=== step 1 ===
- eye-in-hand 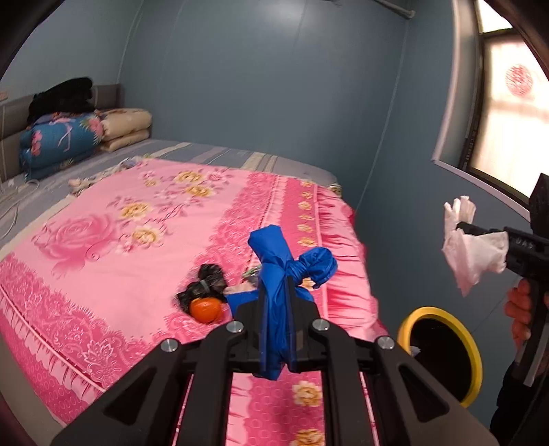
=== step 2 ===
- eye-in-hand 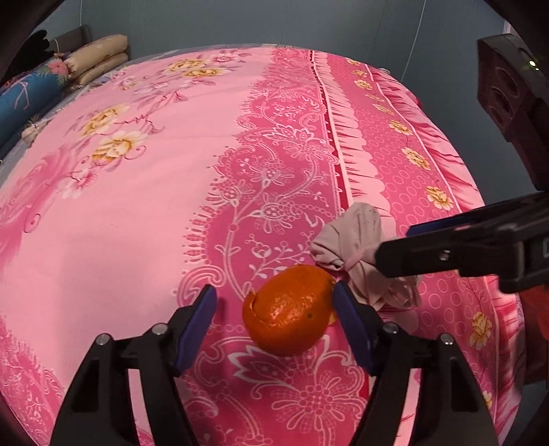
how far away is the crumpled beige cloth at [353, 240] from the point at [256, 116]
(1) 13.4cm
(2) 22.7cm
(2)
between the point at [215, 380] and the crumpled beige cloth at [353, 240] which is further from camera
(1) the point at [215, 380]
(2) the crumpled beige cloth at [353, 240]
(2)
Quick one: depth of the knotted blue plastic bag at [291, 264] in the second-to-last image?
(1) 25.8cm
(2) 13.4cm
(2)
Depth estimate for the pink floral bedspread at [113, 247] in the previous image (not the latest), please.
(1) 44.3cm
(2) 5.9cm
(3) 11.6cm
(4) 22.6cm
(1)
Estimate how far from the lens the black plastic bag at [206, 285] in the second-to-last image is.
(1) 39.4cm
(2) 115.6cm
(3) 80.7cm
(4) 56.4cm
(1)
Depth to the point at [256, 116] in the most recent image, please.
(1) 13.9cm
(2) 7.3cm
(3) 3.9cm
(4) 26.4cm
(4)
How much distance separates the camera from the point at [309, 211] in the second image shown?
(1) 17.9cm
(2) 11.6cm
(1)
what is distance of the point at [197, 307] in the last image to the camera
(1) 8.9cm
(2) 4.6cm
(1)
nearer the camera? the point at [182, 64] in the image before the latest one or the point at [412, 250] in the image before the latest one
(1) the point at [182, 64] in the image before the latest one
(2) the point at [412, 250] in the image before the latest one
(2)
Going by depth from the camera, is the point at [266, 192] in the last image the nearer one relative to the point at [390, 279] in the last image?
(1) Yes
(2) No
(2)
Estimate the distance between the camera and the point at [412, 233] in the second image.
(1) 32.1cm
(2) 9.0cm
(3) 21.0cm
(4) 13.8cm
(4)
